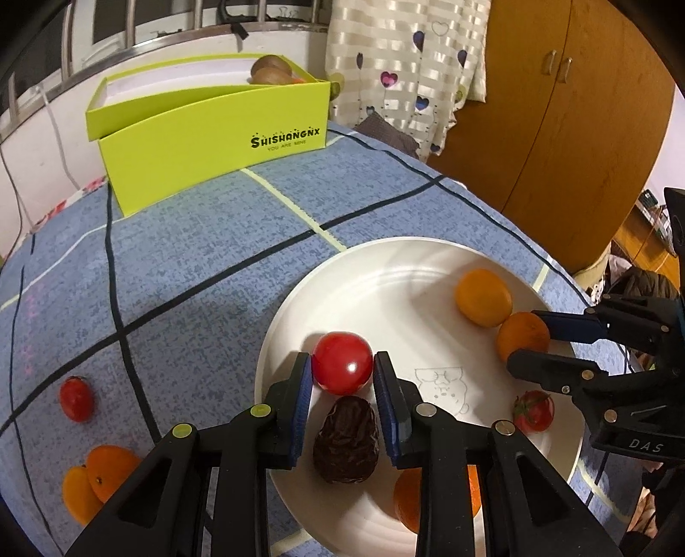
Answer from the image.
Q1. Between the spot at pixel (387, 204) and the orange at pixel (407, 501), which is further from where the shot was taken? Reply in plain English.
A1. Of the orange at pixel (407, 501) and the spot at pixel (387, 204), the more remote from the camera is the spot at pixel (387, 204).

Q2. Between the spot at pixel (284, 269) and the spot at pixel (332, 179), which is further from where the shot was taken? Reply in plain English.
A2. Of the spot at pixel (332, 179) and the spot at pixel (284, 269), the more remote from the camera is the spot at pixel (332, 179).

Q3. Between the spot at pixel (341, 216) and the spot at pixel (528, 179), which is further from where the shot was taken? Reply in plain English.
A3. Of the spot at pixel (528, 179) and the spot at pixel (341, 216), the more remote from the camera is the spot at pixel (528, 179).

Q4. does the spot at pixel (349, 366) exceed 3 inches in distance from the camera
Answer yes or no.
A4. Yes

